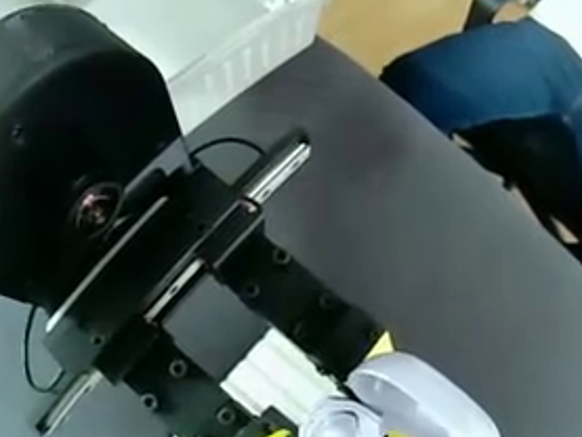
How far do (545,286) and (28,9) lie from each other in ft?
1.234

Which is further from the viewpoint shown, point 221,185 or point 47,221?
point 221,185

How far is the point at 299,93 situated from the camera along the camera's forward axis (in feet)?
1.298

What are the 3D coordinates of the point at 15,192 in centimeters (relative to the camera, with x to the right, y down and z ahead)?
(-5.9, -0.7, 8.2)

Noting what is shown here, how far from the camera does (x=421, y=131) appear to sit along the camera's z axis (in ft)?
1.246

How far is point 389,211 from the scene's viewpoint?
13.77 inches

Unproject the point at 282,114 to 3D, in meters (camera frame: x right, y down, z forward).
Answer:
(-0.009, -0.092, 0.386)

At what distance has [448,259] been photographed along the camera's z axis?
333mm

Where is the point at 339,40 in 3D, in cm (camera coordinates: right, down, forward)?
(14.4, -59.6, 140.0)

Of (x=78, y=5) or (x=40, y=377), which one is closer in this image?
(x=40, y=377)

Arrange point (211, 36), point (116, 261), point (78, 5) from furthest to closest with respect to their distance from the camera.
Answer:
point (78, 5), point (211, 36), point (116, 261)

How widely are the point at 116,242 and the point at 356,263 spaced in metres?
0.231

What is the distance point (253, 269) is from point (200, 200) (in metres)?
0.027

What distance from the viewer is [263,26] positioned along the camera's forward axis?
331 millimetres

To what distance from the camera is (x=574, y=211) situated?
26.89 inches

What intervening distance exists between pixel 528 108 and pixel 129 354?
2.635 ft

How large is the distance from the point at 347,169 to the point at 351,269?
0.086 metres

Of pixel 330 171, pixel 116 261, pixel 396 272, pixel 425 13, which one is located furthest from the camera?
pixel 425 13

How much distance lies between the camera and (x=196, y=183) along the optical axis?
0.137 metres

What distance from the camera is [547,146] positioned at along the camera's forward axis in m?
0.722

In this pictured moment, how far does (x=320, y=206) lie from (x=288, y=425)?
0.552 feet

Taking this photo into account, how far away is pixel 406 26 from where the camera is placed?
1.433m

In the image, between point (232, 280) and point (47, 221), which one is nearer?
point (47, 221)
